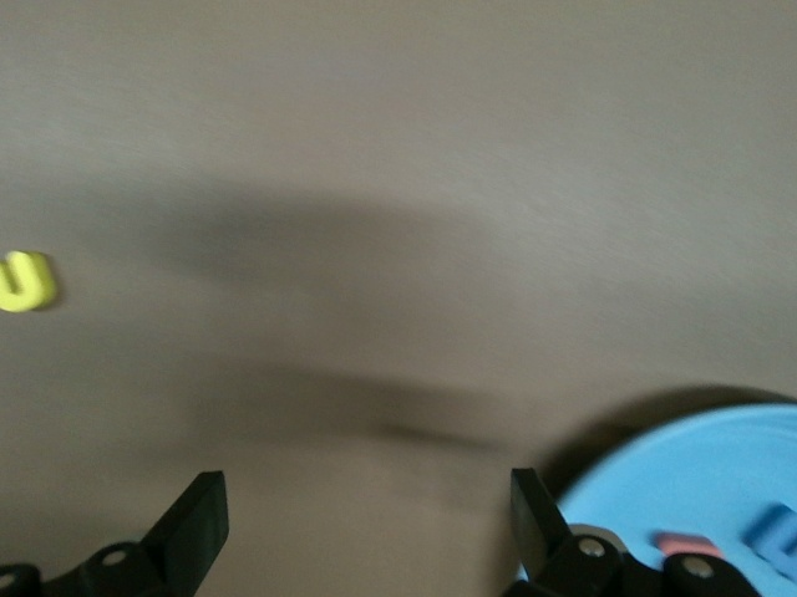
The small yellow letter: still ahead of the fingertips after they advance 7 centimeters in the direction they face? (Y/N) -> N
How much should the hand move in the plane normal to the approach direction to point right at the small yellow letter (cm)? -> 15.0 centimeters to the left, then 6.4 centimeters up
